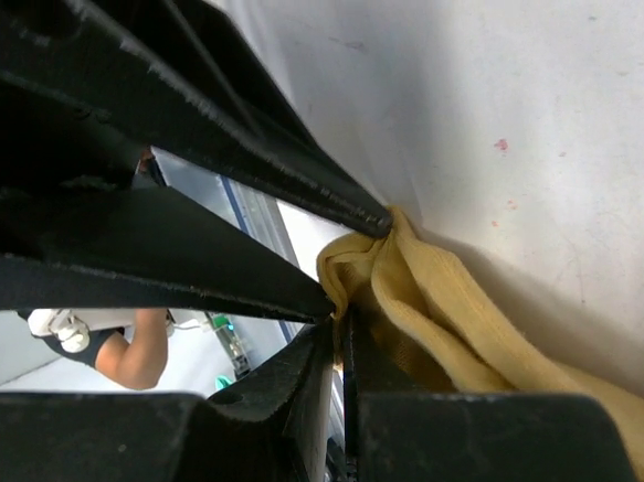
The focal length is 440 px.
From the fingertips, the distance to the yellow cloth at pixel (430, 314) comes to 4.5 centimetres.
